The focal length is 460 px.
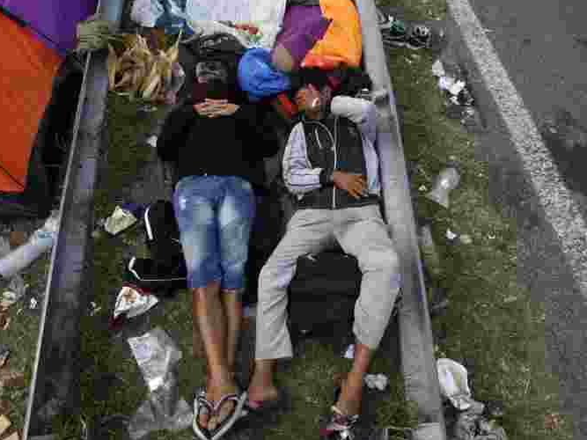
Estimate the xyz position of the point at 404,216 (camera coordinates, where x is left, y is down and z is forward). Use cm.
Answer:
(-88, -3, 375)

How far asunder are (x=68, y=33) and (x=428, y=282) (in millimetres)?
4244

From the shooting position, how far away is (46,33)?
438 centimetres

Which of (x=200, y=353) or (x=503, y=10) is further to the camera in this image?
(x=503, y=10)

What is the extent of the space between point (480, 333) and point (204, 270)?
84.4 inches

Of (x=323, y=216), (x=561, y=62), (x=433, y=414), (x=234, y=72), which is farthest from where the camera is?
(x=561, y=62)

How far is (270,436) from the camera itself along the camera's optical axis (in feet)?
10.2

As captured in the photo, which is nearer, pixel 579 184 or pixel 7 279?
pixel 7 279

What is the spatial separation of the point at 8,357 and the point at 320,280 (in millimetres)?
2382

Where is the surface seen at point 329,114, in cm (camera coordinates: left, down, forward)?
(-31, -92, 407)

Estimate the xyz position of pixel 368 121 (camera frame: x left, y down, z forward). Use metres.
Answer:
(-0.63, -0.84, 4.00)

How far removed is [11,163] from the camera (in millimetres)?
3745

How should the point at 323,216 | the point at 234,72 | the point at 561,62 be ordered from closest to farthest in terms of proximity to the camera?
the point at 323,216 → the point at 234,72 → the point at 561,62

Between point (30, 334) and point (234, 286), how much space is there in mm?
1610

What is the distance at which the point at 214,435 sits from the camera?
2932 mm

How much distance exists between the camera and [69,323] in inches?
131

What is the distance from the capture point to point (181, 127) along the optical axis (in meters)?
3.92

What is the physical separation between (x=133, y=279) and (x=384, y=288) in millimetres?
1945

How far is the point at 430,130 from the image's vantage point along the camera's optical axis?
4.78 meters

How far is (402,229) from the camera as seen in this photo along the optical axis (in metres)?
3.70

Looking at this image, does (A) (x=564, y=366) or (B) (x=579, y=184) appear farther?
(B) (x=579, y=184)

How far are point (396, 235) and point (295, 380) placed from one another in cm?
136

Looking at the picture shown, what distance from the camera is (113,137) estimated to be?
443cm
